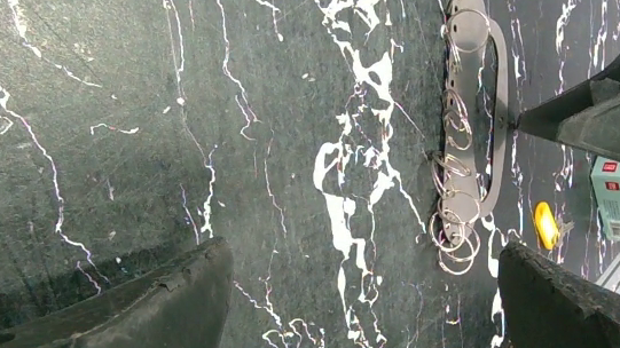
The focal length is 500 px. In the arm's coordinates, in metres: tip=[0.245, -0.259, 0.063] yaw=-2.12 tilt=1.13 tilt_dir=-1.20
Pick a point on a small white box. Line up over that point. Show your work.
Small white box: at (618, 178)
Going straight down, the gripper lands at: (257, 233)
Error right in the picture ≈ 0.422 m
Error up in the picture ≈ 0.006 m
Picture right, in the arm's axes = (cos(yaw), sin(yaw)) = (cos(-2.12), sin(-2.12)) = (-0.522, -0.853)
Picture up, in the arm's axes = (-sin(yaw), cos(yaw)) = (0.853, -0.522)
Move = error right × picture right + error up × picture up = 0.422 × (-0.522, -0.853) + 0.006 × (0.853, -0.522) = (-0.215, -0.363) m
Goal = tip + move = (0.245, -0.259) + (-0.215, -0.363) = (0.030, -0.622) m
Length of the move = √((-0.215)² + (-0.363)²) = 0.422 m
Already lined up (within 0.02 m)? 0.422 ≥ 0.02, so no
